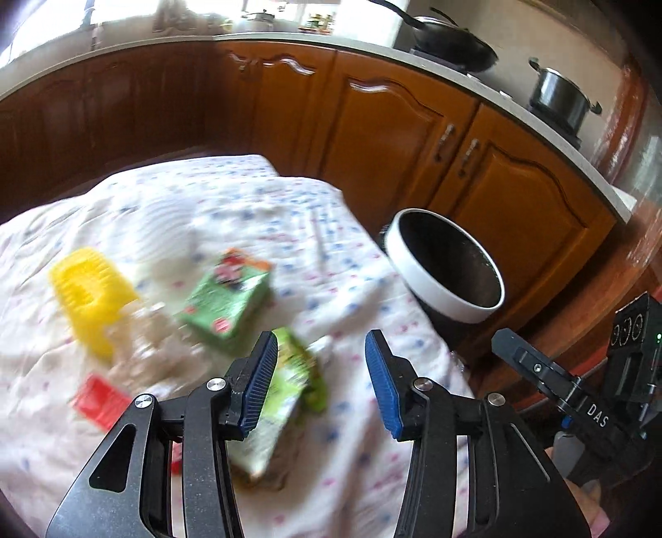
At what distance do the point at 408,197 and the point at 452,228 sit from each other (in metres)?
0.310

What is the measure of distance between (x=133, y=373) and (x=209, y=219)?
213 mm

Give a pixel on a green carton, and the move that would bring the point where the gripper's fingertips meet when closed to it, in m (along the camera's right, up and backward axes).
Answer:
[226,300], offset (-0.072, 0.013, -0.060)

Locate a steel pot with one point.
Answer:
(561, 97)

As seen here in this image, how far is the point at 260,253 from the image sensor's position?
269mm

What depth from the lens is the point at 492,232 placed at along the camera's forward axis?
0.539 meters

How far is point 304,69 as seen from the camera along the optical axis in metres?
0.667

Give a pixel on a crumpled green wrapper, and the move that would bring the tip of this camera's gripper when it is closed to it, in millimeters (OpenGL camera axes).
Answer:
[290,385], offset (-19, -40, -26)

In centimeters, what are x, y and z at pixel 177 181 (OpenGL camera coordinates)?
(-27.6, 17.8, -42.1)

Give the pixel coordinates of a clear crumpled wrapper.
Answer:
(145, 335)

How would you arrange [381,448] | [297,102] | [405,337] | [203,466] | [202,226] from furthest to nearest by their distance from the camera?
[297,102], [202,226], [405,337], [381,448], [203,466]

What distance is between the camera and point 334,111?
2.257 feet

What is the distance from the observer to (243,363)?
3.59 inches

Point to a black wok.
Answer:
(451, 44)

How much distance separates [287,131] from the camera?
85.5 centimetres

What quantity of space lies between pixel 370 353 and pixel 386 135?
2.226 ft

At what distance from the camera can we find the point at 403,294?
273 mm

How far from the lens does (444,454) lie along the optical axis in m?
0.046

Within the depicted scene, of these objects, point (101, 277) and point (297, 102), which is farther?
point (297, 102)

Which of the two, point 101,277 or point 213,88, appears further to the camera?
point 213,88

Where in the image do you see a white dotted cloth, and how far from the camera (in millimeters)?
(331,248), 304 millimeters

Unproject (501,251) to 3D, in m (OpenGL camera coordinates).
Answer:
(0.474, 0.053, -0.539)

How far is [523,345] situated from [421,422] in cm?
8.9
